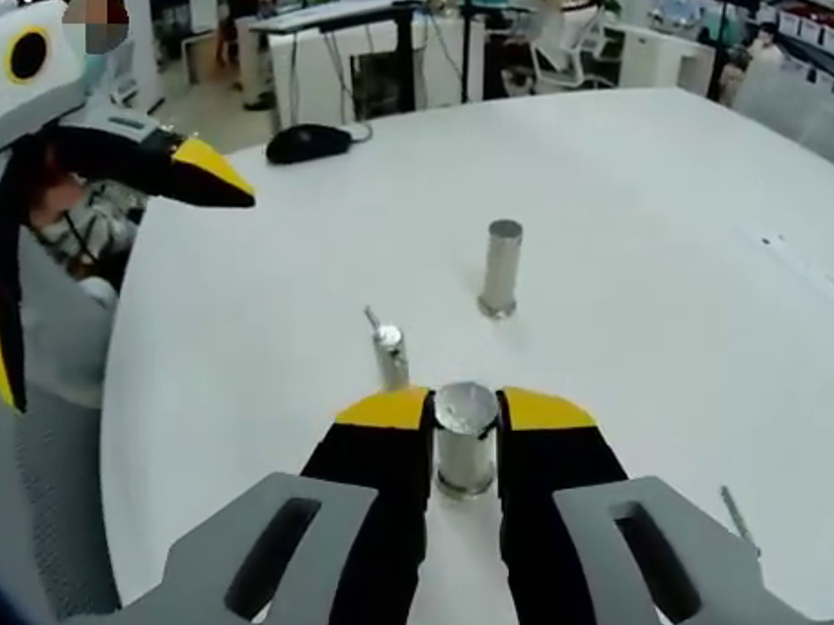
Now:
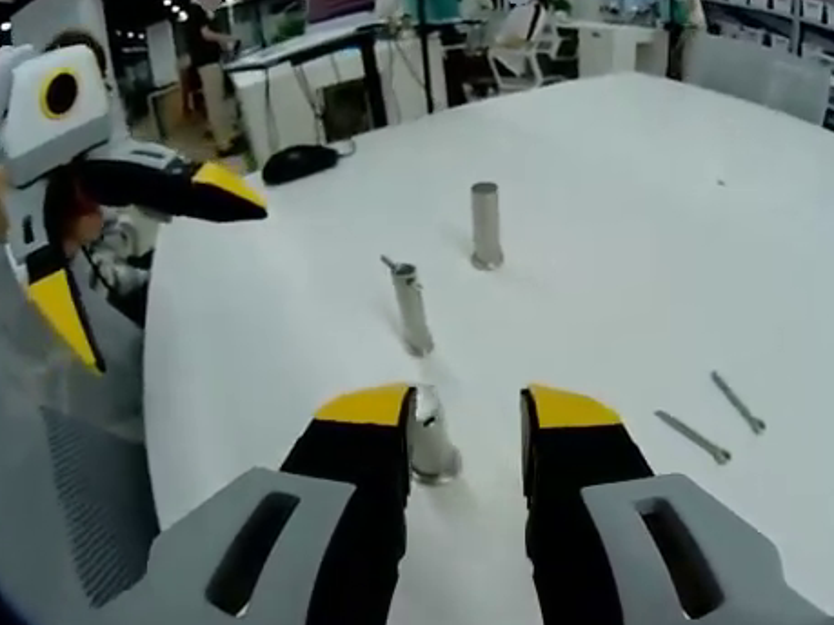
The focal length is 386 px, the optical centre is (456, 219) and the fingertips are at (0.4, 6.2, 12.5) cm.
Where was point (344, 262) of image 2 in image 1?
[341, 267]
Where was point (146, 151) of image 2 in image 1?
[125, 120]
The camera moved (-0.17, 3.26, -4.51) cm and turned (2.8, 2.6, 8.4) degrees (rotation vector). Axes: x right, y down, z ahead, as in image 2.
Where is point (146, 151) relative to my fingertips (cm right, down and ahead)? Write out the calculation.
In image 1: (125, 120)
Lens distortion: too large to triangulate
Depth by eye ~ 17.3 cm
Right of the camera ~ -18.6 cm
Down from the camera ~ -4.1 cm
Offset = (right, down, depth) - fingertips = (-18.6, -4.1, 17.3) - (0.4, 6.2, 12.5) = (-19.0, -10.3, 4.8) cm
Between the fingers? no
